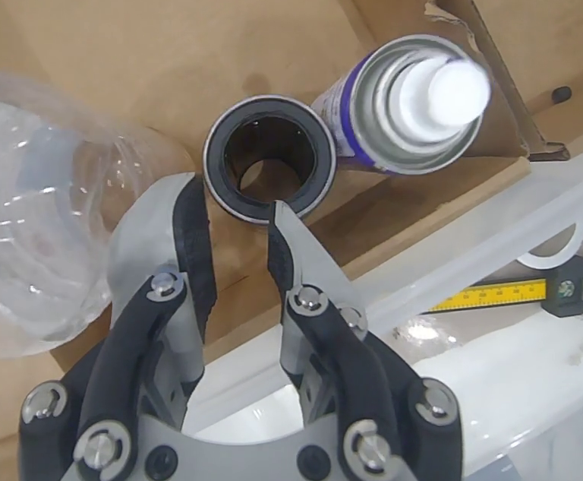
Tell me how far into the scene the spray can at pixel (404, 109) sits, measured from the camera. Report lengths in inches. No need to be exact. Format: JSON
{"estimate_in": 4}

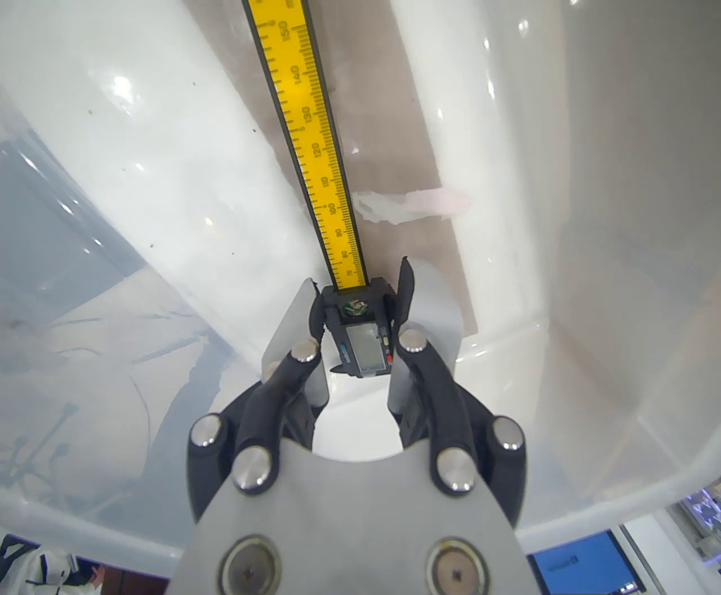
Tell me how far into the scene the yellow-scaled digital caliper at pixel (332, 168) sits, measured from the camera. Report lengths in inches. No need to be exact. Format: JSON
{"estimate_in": 3}

